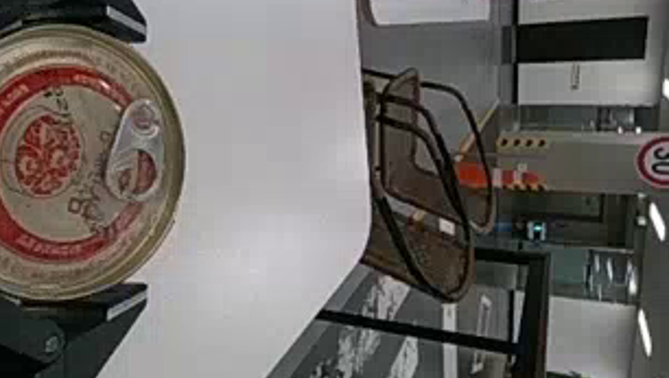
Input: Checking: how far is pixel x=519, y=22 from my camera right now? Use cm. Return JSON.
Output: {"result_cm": 764.5}
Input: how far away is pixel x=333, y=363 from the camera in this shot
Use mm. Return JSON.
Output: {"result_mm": 2362}
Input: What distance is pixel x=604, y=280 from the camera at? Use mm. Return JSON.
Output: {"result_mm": 8194}
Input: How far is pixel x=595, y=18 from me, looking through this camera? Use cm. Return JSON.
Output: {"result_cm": 708.9}
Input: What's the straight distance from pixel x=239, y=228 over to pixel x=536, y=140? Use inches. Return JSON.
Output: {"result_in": 235.2}
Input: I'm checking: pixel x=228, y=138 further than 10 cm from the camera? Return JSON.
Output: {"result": true}
